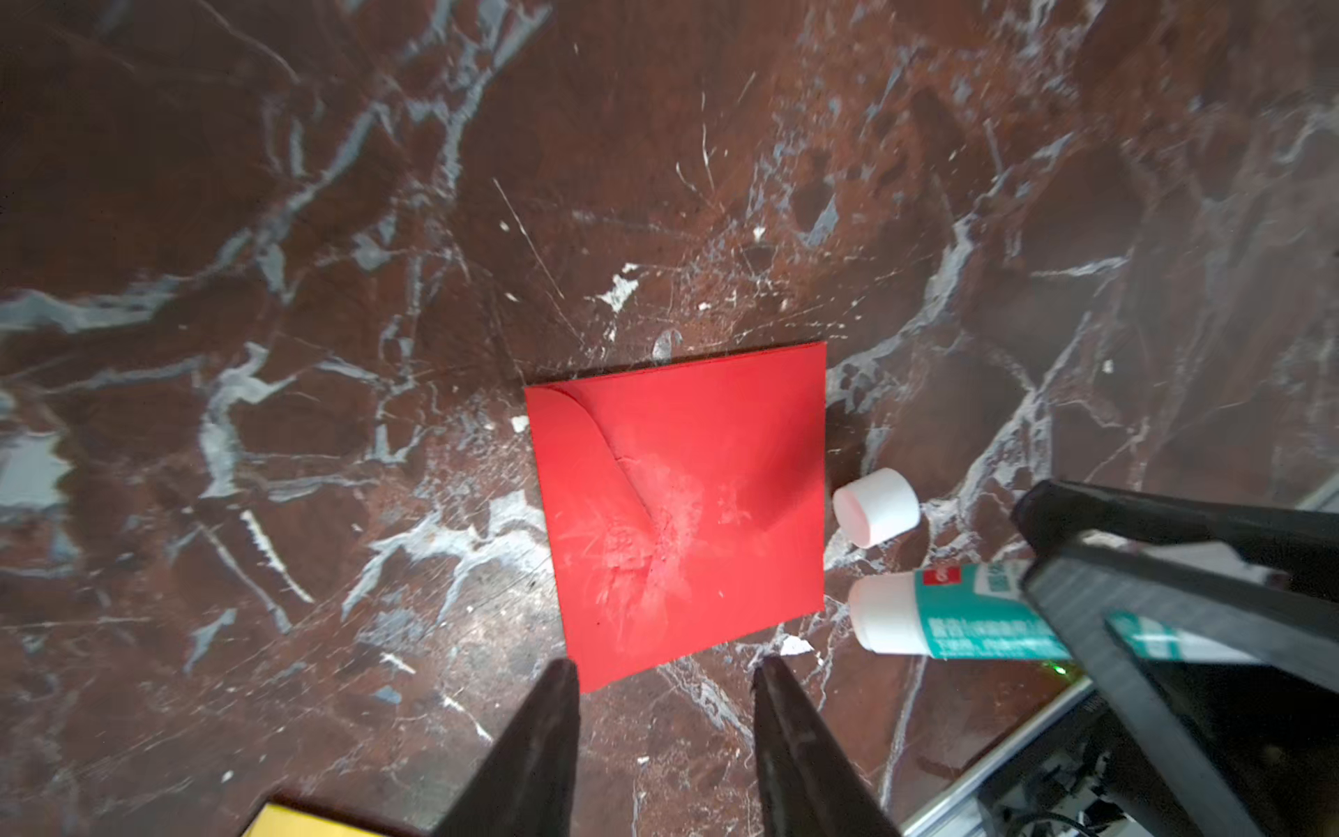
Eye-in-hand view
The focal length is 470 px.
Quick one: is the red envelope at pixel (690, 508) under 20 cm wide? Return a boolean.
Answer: true
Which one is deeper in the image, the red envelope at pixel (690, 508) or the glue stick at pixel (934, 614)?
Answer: the red envelope
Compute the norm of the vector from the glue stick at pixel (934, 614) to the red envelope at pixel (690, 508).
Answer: 8.1 cm
